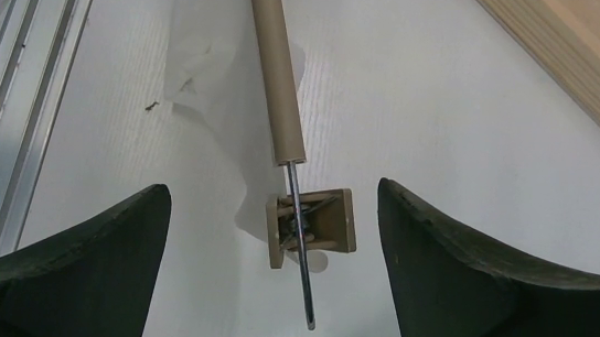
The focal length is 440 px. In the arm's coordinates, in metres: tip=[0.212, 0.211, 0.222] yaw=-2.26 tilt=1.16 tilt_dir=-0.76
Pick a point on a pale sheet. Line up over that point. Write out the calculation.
Pale sheet: at (209, 34)
Spot straight below the gripper: (244, 232)
Error right in the image ~ -0.033 m
Error up in the image ~ 0.167 m
Image right, in the arm's axes = (cos(yaw), sin(yaw)) = (cos(-2.26), sin(-2.26)) = (-0.636, -0.772)
Image up, in the arm's axes = (-sin(yaw), cos(yaw)) = (0.772, -0.636)
Move = error right * image right + error up * image up = -0.033 * (-0.636, -0.772) + 0.167 * (0.772, -0.636) = (0.150, -0.081) m
New position = tip + move = (0.212, 0.211) + (0.150, -0.081) = (0.362, 0.130) m
Distance to move = sqrt(0.150**2 + (-0.081)**2) = 0.170 m
Lined up to begin with (within 0.02 m)? 0.170 >= 0.02, so no
